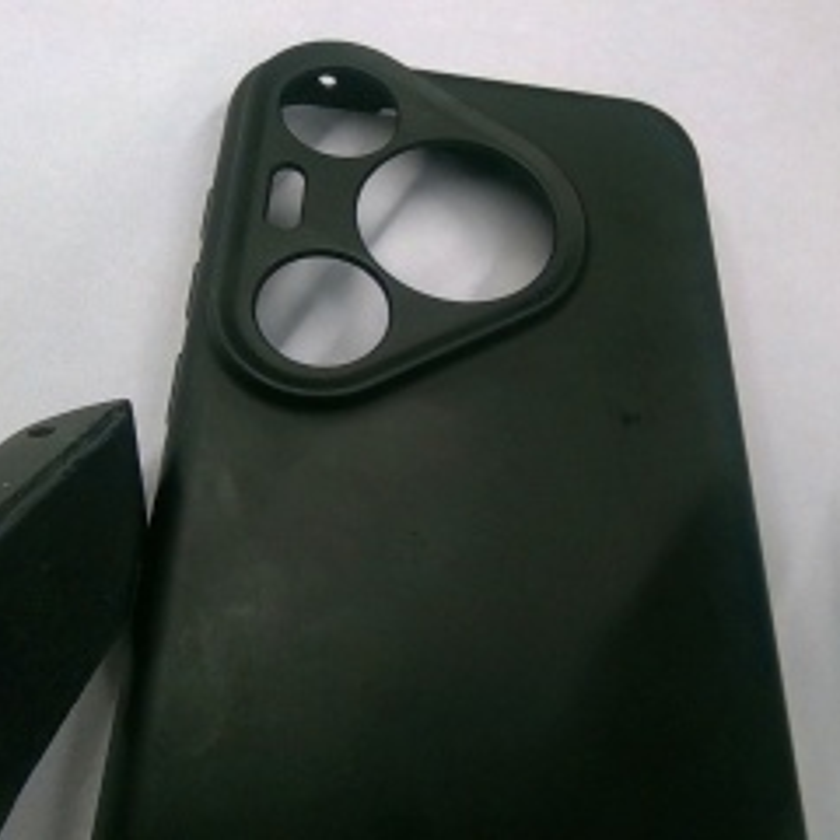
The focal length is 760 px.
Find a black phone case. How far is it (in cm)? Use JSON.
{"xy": [460, 642], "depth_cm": 8.7}
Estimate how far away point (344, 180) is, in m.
0.11
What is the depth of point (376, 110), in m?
0.12
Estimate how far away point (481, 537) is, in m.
0.09
